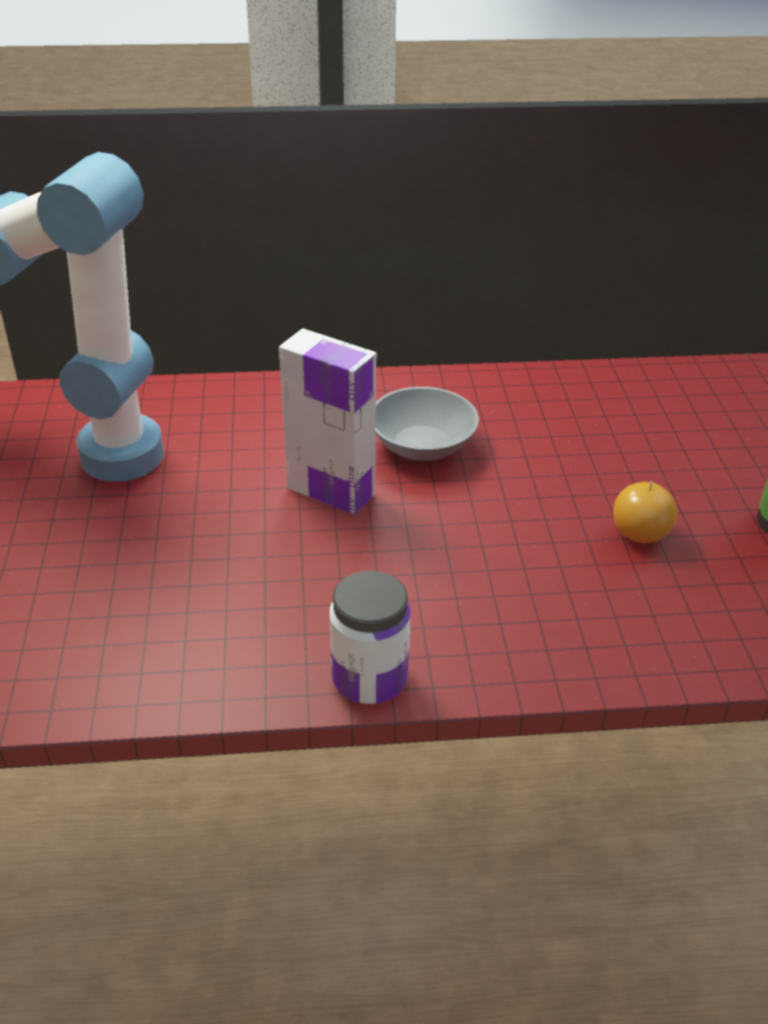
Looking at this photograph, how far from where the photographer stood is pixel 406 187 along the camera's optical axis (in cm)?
151.9

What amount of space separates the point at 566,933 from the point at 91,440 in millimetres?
1067

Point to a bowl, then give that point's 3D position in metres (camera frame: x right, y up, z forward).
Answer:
(424, 422), at (0.048, 0.105, 1.257)

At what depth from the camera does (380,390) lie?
1.321 meters

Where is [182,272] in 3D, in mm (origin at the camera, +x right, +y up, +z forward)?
(-297, 353, 1572)

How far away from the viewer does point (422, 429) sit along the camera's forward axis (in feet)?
4.104

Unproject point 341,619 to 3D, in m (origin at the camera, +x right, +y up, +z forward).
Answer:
(-0.035, -0.089, 0.882)

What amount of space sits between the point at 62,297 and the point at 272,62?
8.405 feet

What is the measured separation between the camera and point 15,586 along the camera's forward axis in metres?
1.045

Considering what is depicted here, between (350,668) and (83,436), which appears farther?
(83,436)

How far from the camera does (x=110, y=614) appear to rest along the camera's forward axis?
1.017 m

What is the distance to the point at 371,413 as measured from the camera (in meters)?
1.086

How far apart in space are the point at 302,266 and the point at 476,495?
587mm

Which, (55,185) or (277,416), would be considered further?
(277,416)

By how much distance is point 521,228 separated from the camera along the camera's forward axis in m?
1.575

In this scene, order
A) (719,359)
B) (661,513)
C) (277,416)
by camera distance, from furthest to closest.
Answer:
(719,359), (277,416), (661,513)

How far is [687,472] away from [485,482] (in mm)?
230

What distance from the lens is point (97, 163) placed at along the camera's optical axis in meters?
0.996
